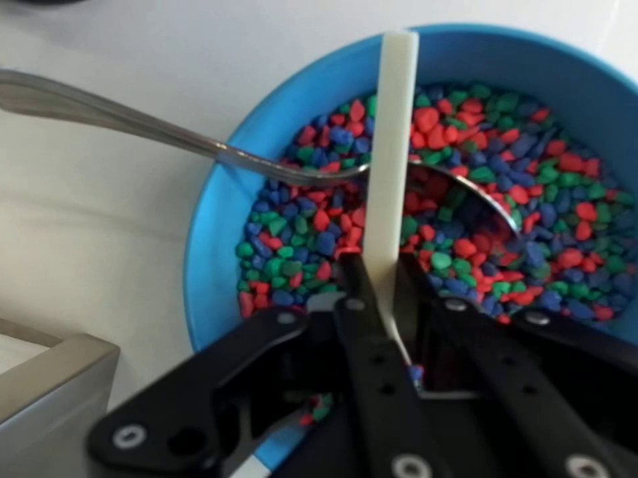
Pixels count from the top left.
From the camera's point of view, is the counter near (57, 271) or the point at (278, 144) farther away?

The counter near (57, 271).

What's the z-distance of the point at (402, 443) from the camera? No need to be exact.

74 millimeters.

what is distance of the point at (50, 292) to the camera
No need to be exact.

258 millimeters.

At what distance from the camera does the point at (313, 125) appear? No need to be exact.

184 millimeters.

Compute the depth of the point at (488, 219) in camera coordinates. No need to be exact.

181 millimeters.

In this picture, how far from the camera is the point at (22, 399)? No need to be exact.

192 millimeters.

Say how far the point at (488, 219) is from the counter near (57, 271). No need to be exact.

218 millimeters.

